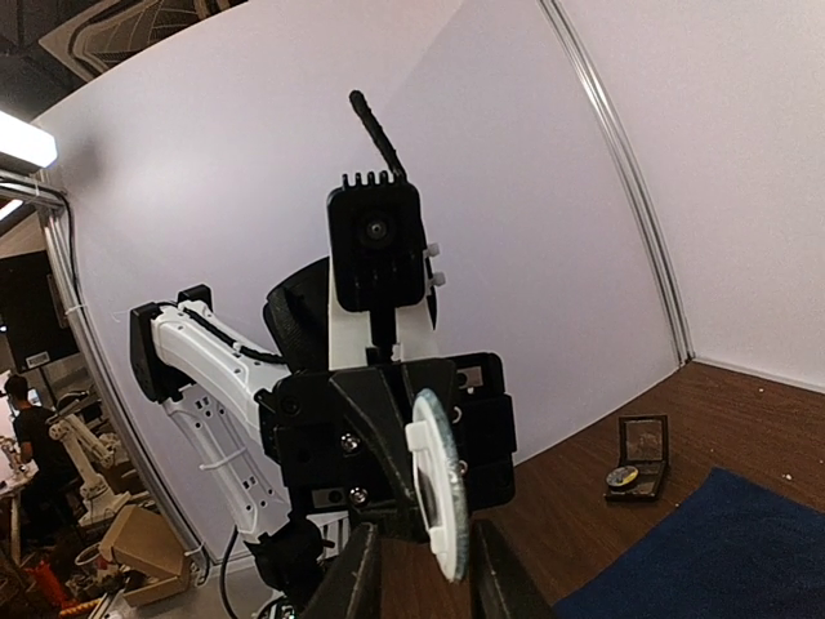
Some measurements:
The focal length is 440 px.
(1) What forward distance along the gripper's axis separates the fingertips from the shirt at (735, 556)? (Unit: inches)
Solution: 4.6 in
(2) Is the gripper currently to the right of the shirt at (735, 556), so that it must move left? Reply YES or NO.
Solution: NO
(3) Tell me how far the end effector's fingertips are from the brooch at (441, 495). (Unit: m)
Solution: 0.022 m
